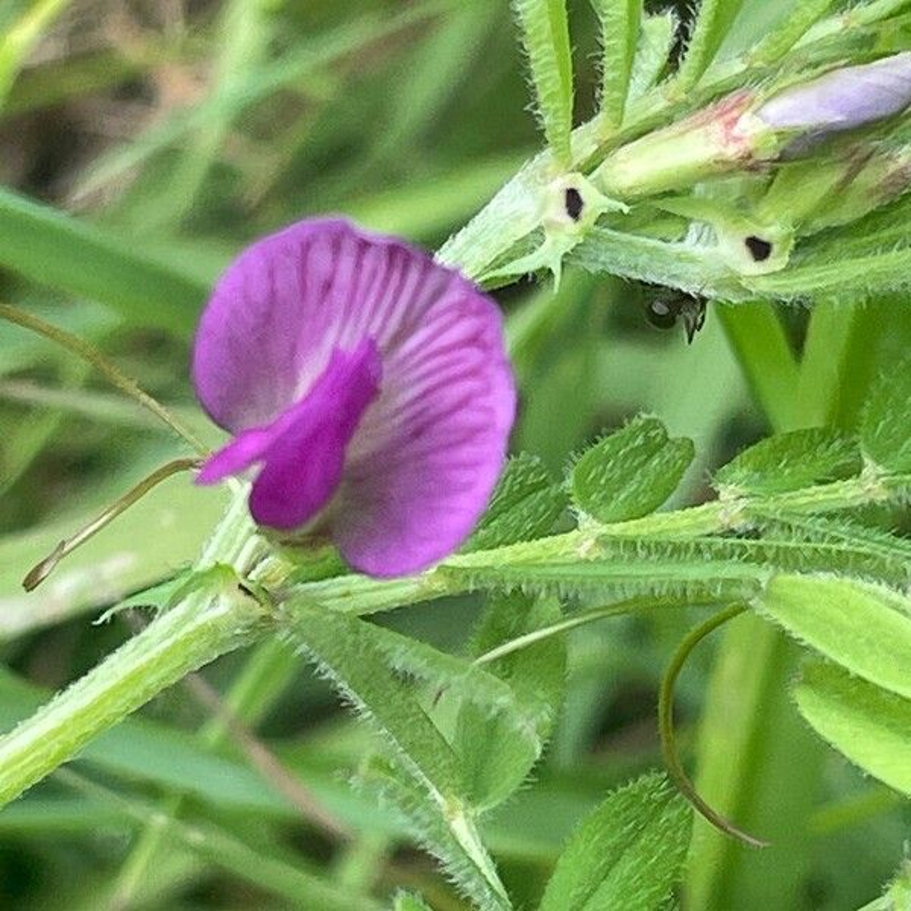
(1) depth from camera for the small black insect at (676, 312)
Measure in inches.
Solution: About 5.1 in.
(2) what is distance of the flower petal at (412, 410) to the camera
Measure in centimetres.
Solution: Maybe 10.9 cm.
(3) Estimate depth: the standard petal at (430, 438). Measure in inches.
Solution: Looks like 4.2 in.
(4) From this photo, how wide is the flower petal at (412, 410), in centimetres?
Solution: It measures about 1.6 cm.
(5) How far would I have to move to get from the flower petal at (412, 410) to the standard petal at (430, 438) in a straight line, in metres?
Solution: approx 0.002 m
